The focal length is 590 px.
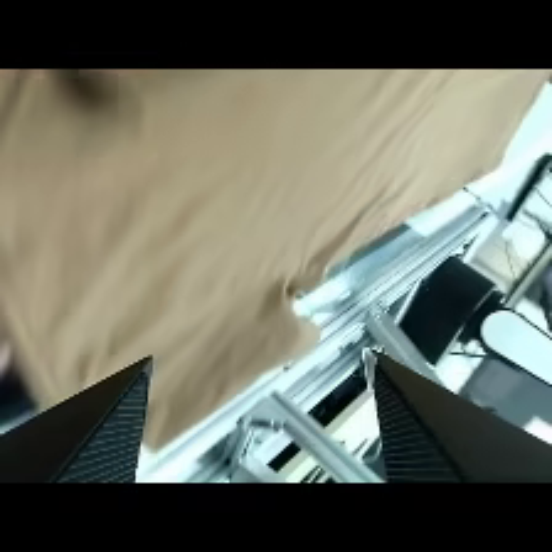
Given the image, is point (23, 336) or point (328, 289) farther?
point (328, 289)

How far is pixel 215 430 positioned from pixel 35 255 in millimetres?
330

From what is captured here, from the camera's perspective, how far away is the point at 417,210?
0.594 metres

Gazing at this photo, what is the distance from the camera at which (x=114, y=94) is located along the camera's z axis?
0.219 meters

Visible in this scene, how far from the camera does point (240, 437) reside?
1.954 ft

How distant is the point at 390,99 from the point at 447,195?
274 millimetres

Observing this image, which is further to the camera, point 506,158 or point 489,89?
point 506,158

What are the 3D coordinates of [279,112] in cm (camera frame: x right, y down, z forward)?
(1.2, -8.9, 30.3)

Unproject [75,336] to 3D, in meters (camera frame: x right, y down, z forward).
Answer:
(-0.090, 0.025, 0.293)

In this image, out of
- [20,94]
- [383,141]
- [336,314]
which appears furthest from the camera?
[336,314]

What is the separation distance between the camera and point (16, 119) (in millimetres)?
200

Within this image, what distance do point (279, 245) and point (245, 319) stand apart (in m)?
0.062

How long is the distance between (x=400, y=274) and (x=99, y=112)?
0.532 metres

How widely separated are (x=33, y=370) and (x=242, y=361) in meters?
0.203

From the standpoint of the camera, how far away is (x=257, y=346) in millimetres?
464

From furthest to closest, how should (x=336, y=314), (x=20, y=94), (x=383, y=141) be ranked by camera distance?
(x=336, y=314), (x=383, y=141), (x=20, y=94)

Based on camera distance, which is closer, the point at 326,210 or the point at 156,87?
the point at 156,87

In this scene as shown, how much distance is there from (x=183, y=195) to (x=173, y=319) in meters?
0.094

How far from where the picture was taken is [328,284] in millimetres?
531

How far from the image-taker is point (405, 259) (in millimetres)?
697

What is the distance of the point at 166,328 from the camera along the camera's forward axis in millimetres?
356

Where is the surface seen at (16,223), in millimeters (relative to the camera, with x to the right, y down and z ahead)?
(-91, -24, 223)

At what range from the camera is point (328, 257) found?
481 millimetres
